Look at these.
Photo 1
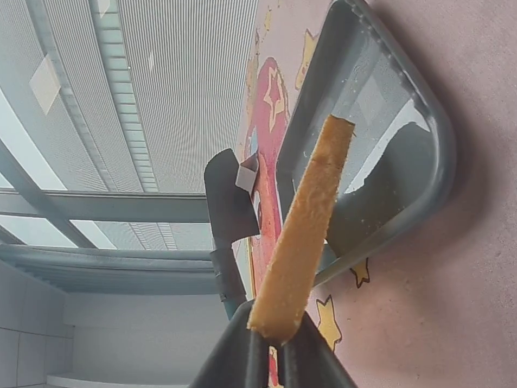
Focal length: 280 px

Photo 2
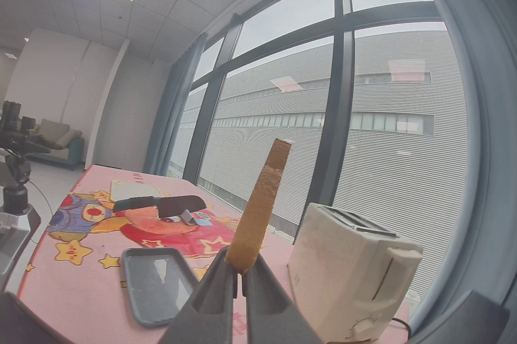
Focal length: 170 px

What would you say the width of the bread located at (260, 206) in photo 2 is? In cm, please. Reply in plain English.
For the bread located at (260, 206) in photo 2, the width is 1.2 centimetres.
